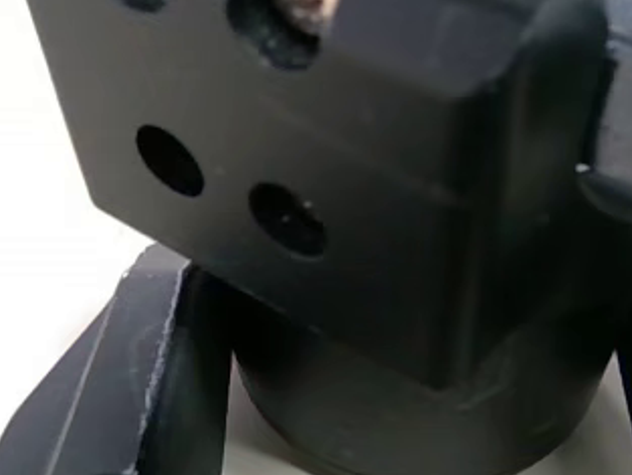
What distance is pixel (556, 350) from the camera at?
A. 12.8 centimetres
B. 6.8 centimetres
-> B. 6.8 centimetres
How distant is pixel (338, 471) from pixel (307, 463)? I need it in cm.
-> 0.6 centimetres
Along the viewing direction, how far away is pixel (398, 296)?
A. 24.6 centimetres
B. 11.3 centimetres
C. 2.4 centimetres
D. 5.2 centimetres
-> D. 5.2 centimetres
camera to pixel (277, 473) distance pls
A. 9.3 centimetres
B. 5.2 centimetres
-> A. 9.3 centimetres
Please verify whether the lens is less than 7 centimetres from pixel (600, 461).
A. No
B. Yes
-> A. No
